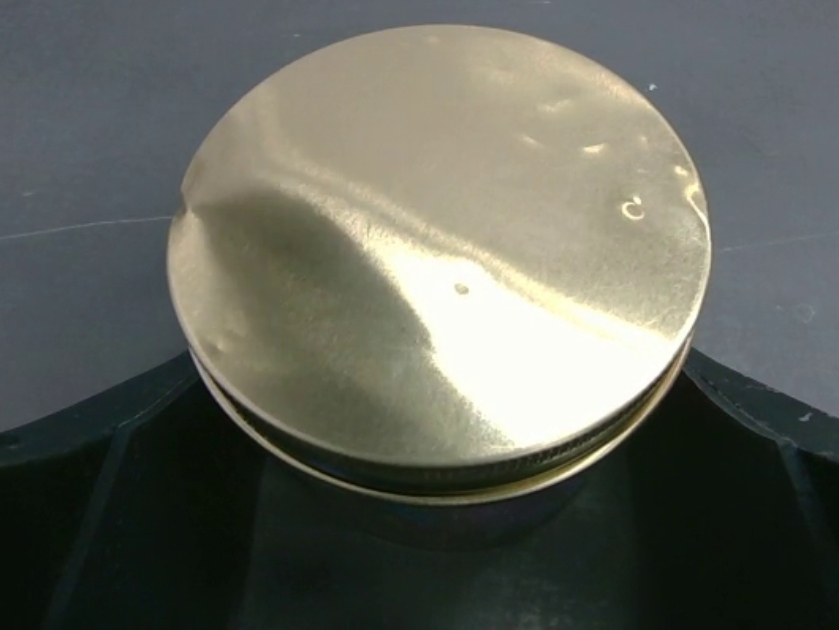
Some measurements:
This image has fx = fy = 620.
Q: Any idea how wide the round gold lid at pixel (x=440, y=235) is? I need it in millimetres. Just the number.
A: 79
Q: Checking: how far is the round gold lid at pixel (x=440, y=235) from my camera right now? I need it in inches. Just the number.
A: 3.5
